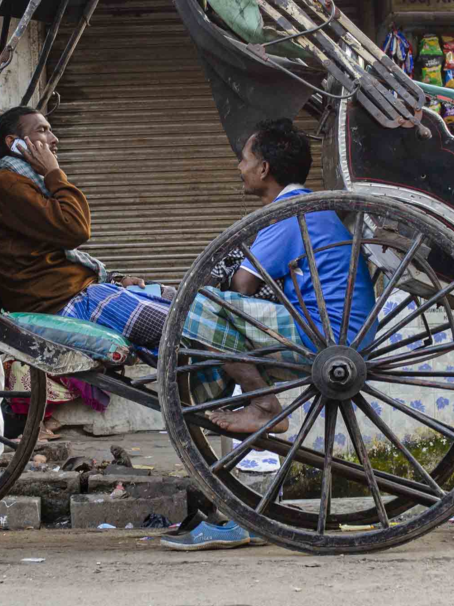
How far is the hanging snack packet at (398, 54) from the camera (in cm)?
697.7
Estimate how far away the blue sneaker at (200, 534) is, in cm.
353.9
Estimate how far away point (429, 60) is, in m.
7.156
